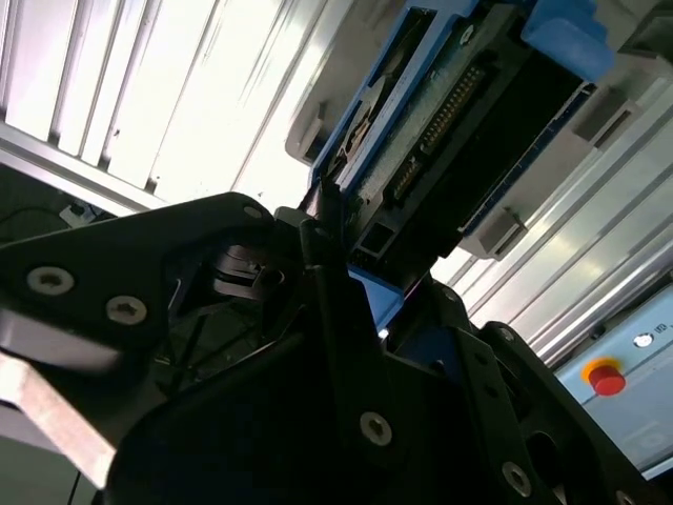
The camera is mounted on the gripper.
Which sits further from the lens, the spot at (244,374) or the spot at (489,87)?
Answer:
The spot at (489,87)
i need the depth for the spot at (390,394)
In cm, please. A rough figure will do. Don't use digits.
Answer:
Seven centimetres
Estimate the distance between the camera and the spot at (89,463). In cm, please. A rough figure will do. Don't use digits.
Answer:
Six centimetres
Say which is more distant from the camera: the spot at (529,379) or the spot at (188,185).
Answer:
The spot at (188,185)
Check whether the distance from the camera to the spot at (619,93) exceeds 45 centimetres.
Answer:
No
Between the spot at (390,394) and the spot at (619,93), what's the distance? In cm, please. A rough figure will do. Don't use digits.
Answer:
Thirty-two centimetres
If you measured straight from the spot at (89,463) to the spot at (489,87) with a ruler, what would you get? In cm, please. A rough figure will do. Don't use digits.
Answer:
Eleven centimetres
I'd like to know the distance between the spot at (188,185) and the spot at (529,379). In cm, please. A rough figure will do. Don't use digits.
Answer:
Thirty-one centimetres
